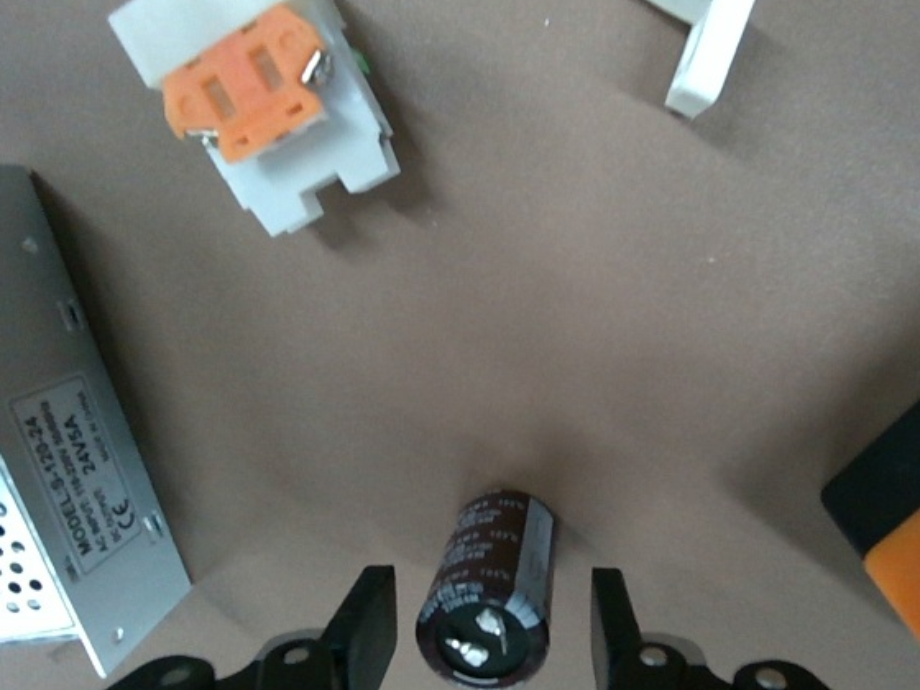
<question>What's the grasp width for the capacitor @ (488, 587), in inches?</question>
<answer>1.1 inches.</answer>
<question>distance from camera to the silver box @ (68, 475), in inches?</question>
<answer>6.3 inches.</answer>
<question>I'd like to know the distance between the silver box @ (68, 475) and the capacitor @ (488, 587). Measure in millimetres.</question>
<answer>112 millimetres.</answer>
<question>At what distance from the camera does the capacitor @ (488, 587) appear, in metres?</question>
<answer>0.137 metres.</answer>
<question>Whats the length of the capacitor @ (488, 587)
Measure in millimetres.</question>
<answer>49 millimetres.</answer>
